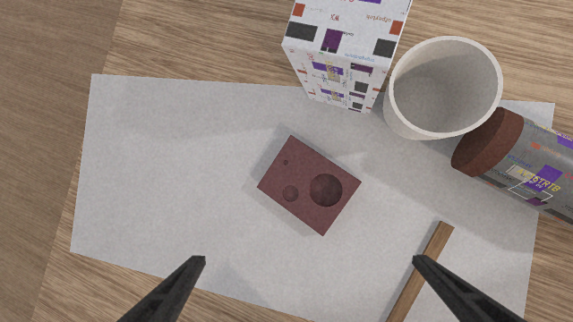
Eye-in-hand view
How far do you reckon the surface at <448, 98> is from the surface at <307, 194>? approx. 18 cm
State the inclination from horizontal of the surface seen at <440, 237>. approx. 0°
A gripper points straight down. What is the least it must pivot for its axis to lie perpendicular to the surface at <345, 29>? approx. 0°
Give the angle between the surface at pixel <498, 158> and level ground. approx. 28°
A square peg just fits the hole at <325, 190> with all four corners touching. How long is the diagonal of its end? approx. 4 cm
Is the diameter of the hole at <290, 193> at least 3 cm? no
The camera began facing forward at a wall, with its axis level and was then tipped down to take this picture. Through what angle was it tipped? approx. 77°
